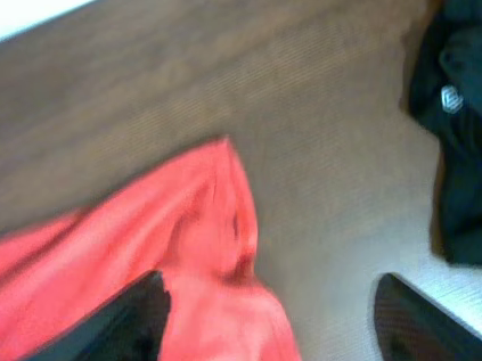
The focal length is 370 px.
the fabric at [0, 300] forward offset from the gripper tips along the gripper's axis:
16 cm.
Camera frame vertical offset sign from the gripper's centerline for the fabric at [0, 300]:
Down.
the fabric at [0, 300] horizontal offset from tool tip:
Left: 23 cm.
